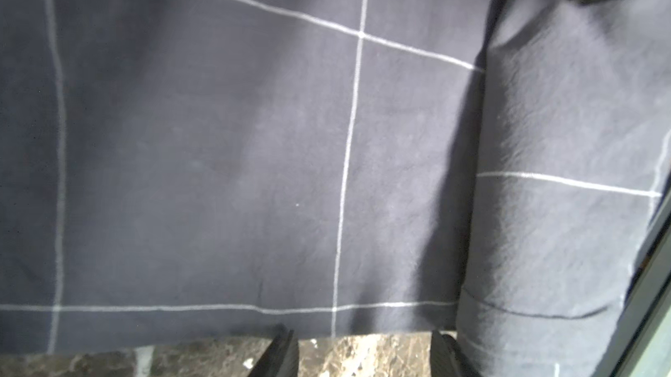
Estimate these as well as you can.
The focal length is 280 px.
Left or right of the claw is the pillowcase @ <235, 141>? Answer: left
What is the distance between the camera and the pillowcase @ <235, 141> in cm? Digits only. Answer: 8.9
